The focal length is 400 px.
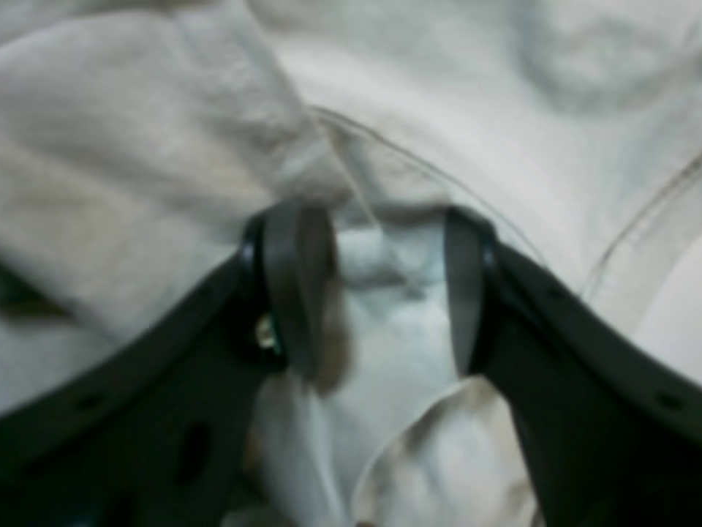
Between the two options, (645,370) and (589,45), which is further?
(589,45)

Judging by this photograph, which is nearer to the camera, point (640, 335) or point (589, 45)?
point (589, 45)

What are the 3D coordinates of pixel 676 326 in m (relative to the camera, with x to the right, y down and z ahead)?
(0.126, 0.025, 0.144)

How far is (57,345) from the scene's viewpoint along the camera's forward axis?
0.362 feet

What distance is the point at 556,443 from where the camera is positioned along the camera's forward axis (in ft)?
0.23

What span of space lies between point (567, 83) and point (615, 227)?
0.153ft

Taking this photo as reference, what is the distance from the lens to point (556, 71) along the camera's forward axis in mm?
110

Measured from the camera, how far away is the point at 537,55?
109 millimetres

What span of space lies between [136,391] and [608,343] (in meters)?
0.07

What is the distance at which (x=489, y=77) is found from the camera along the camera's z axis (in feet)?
0.36

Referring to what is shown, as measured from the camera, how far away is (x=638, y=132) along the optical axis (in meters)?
0.12

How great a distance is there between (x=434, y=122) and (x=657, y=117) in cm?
7.3

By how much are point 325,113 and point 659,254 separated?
0.11 m

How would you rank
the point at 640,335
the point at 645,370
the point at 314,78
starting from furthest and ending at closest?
1. the point at 640,335
2. the point at 314,78
3. the point at 645,370

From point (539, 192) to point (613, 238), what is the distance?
0.03 m

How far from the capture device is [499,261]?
8.6 cm

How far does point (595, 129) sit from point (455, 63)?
49 millimetres

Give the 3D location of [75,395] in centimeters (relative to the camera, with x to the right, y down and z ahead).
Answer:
(-3.8, 1.9, 6.0)

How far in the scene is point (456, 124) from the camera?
11.2 cm

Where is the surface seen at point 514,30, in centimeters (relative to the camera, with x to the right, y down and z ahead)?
(4.5, -6.4, 10.6)

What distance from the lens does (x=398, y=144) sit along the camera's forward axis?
107mm

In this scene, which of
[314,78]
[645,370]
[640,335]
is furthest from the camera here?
[640,335]

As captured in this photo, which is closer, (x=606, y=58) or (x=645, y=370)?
(x=645, y=370)
